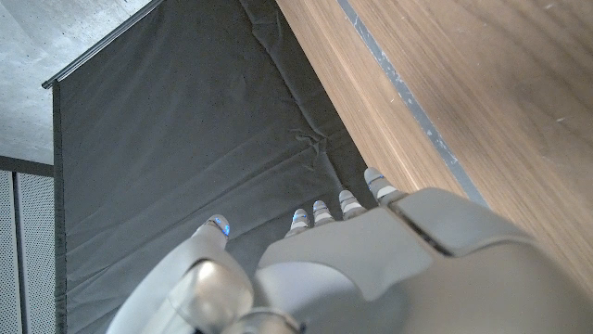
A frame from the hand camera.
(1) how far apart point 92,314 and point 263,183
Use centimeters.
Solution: Approximately 52.0 centimeters
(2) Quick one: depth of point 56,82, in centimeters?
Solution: Approximately 80.7 centimeters
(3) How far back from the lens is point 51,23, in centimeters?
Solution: Approximately 74.5 centimeters
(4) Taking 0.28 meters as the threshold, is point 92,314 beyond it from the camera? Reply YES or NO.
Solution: YES
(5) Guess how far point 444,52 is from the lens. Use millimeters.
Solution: Approximately 156 millimeters
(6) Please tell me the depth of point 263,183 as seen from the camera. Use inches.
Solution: Approximately 19.8 inches
